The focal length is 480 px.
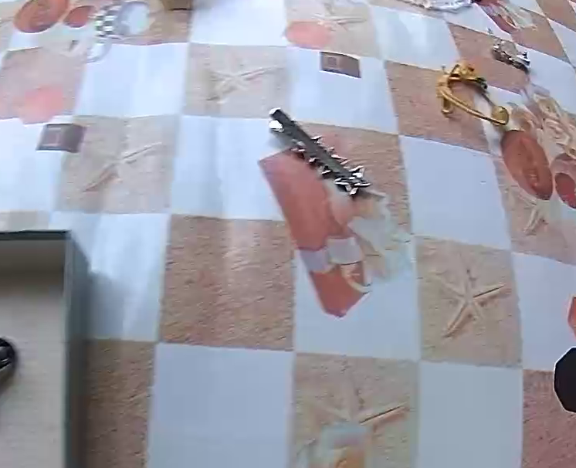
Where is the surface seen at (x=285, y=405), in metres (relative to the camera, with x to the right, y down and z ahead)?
(0.000, 0.077, 0.205)

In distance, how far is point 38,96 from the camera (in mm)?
263

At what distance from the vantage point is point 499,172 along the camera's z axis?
284mm

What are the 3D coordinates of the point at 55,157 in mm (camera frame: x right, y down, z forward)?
(-126, -49, 245)

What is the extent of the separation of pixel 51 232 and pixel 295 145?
0.140 m

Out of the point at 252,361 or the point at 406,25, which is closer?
the point at 252,361

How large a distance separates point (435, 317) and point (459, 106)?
14.0 centimetres

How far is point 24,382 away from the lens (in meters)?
0.186

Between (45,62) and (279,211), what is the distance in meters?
0.185

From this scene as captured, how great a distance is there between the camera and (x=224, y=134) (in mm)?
265

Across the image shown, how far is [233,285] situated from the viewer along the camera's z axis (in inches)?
8.93

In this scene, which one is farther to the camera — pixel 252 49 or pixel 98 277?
pixel 252 49

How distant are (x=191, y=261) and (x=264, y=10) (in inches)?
7.98

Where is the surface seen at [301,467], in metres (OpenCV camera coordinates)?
(0.009, 0.102, 0.194)

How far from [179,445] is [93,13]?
0.295 meters

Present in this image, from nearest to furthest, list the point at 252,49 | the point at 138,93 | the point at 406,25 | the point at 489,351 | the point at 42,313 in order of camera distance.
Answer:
the point at 42,313
the point at 489,351
the point at 138,93
the point at 252,49
the point at 406,25

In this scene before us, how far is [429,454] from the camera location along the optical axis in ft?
0.673

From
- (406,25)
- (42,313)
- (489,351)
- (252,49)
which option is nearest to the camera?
(42,313)

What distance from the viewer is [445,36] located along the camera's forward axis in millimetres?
337

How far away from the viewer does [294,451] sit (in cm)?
19.7

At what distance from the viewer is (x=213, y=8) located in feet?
1.037

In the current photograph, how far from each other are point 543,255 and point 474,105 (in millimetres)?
109

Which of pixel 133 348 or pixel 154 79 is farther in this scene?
pixel 154 79
